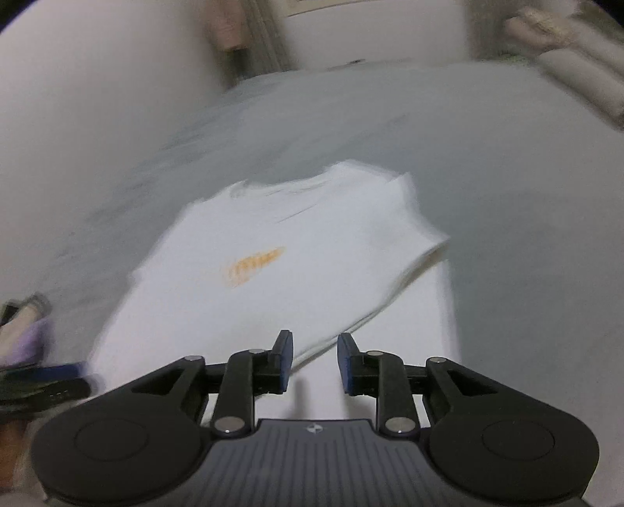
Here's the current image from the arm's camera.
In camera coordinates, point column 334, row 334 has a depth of 20.2 centimetres.
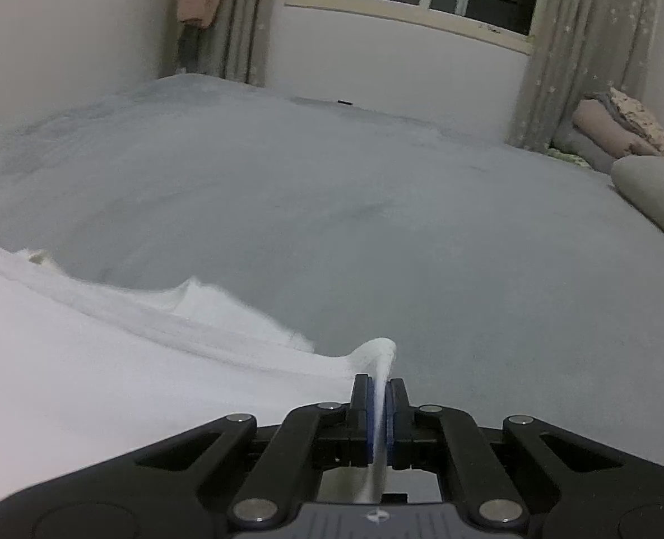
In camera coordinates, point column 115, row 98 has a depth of 89.8 centimetres.
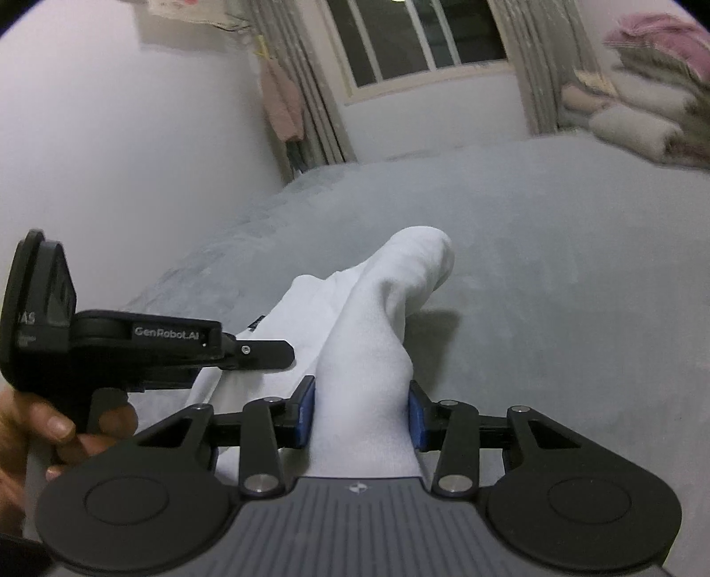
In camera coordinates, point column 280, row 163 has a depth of 258.1 centimetres.
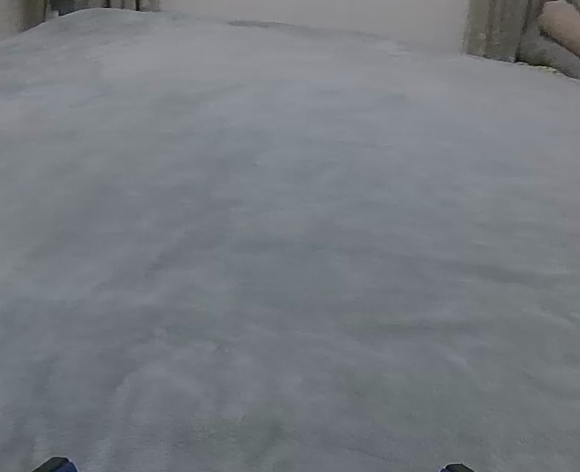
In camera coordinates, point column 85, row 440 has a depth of 14.3 centimetres.
